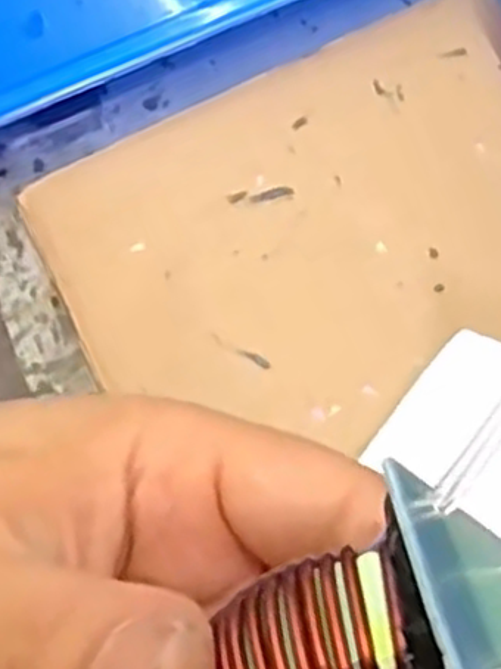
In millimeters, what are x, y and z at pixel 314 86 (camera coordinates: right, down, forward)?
(23, -87, 332)

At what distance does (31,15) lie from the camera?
1.193 ft

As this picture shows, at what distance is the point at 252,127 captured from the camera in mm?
328

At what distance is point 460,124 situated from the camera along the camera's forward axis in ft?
1.05

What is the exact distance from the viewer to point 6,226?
34.1 cm

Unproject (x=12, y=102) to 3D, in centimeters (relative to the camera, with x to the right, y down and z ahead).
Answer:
(-7.7, -7.6, 32.1)

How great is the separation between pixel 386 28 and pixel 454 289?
0.10m

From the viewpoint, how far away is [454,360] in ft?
0.95

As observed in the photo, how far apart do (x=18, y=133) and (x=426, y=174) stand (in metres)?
0.15

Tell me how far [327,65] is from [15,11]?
12.1 cm

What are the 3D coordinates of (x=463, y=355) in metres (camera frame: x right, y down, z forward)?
(0.066, 0.007, 0.289)

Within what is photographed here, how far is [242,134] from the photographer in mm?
327

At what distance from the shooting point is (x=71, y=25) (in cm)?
36.1

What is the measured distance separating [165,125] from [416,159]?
88 millimetres

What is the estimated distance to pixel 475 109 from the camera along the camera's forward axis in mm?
323

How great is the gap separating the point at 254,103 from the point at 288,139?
0.066 ft

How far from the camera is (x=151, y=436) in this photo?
0.514 feet
